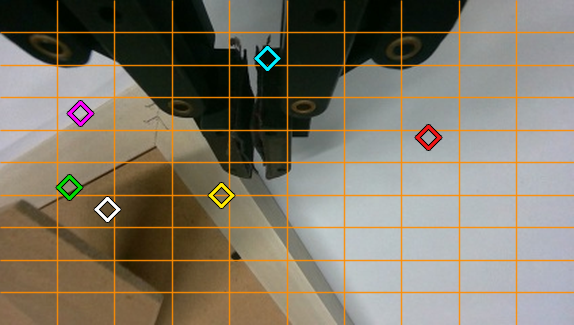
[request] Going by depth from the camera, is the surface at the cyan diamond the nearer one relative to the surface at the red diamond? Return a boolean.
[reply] True
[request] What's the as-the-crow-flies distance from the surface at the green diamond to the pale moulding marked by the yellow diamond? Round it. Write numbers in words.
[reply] Three inches
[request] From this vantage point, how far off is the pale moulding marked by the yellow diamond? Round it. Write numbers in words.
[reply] Five inches
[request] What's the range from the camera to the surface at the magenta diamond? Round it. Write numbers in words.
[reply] Five inches
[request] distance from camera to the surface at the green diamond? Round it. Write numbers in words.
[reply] Six inches
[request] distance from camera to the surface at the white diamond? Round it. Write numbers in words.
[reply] Six inches
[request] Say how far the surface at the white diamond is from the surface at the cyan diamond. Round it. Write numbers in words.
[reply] Five inches
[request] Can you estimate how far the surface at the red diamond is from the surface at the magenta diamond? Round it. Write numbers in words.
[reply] Six inches
